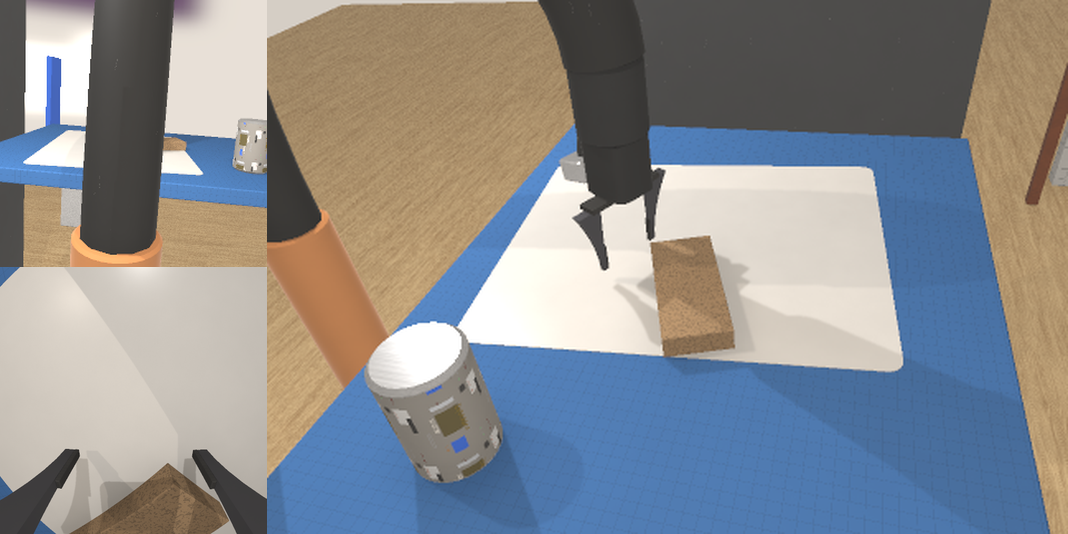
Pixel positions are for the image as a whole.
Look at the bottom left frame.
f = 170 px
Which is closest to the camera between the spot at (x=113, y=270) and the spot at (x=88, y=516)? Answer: the spot at (x=113, y=270)
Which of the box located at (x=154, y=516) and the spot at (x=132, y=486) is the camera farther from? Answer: the spot at (x=132, y=486)
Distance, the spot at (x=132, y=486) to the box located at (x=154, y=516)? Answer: 2.9 centimetres
